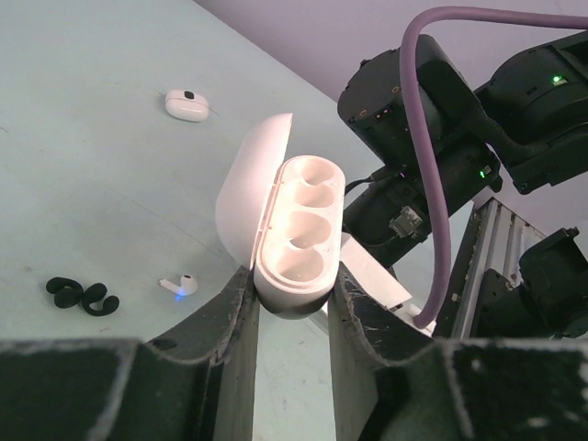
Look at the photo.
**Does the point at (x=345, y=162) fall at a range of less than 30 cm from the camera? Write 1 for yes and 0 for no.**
0

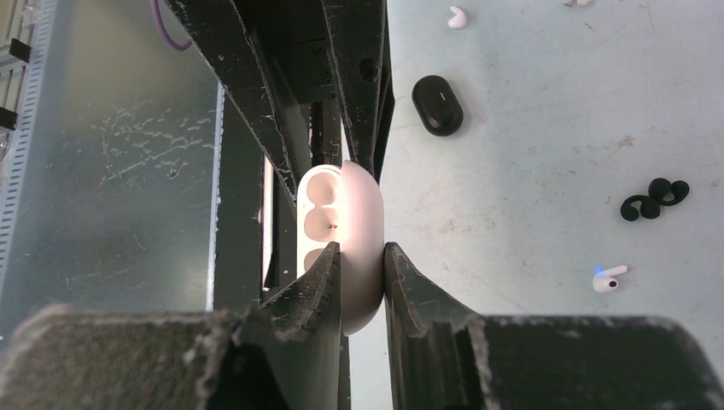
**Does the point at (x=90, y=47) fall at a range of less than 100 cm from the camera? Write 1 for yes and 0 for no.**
1

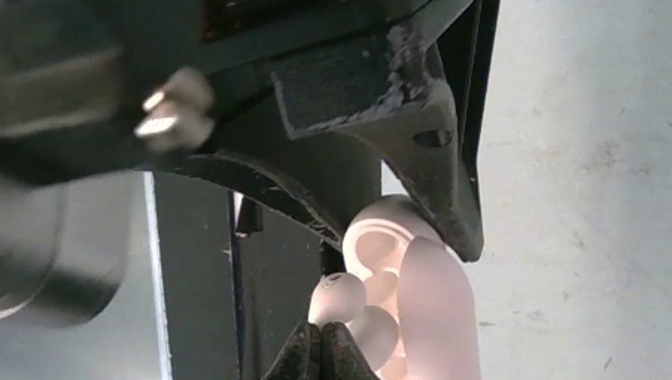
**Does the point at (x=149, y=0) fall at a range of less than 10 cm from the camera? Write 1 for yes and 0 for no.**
1

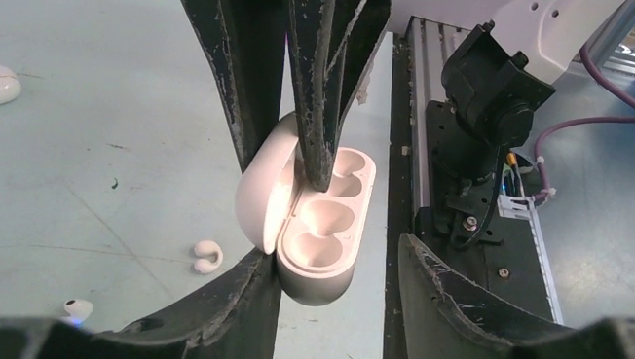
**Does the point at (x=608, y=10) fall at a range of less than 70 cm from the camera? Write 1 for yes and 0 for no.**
1

